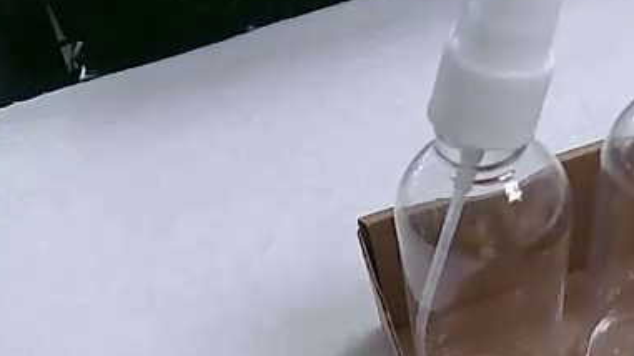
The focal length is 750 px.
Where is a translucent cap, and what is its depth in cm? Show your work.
Position in the image: (493, 77)
Edge pixels: (461, 13), (553, 37)
Size in the image = sqrt((553 - 461)^2 + (37 - 13)^2) = 95 px
Actual size ≈ 1.7 cm
Distance from the camera = focal length * actual size / size in the image = 750 * 1.7 / 95 = 13.4 cm
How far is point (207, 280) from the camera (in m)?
0.295
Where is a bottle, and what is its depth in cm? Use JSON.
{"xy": [481, 205], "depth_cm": 15.8}
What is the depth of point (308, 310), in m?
0.274
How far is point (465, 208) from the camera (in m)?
0.159
